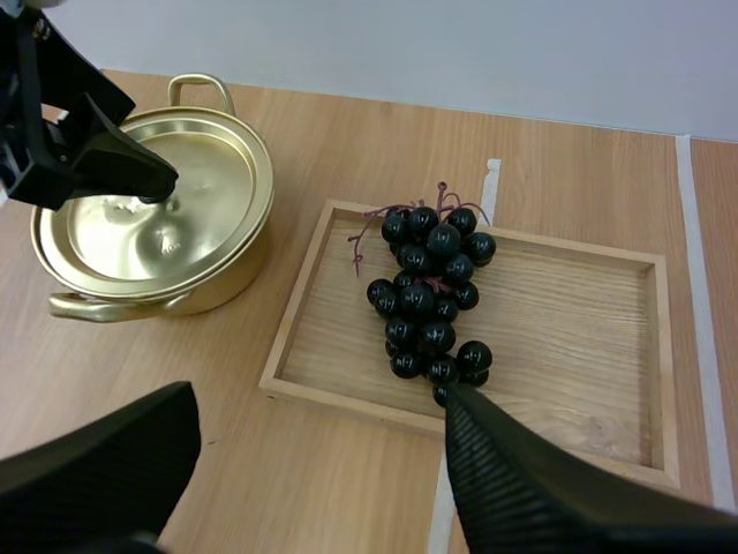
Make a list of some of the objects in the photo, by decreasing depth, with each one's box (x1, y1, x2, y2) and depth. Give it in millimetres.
- wooden tray: [261, 201, 679, 488], 313 mm
- gold metal pot: [31, 75, 274, 322], 292 mm
- black grape bunch: [348, 182, 496, 407], 286 mm

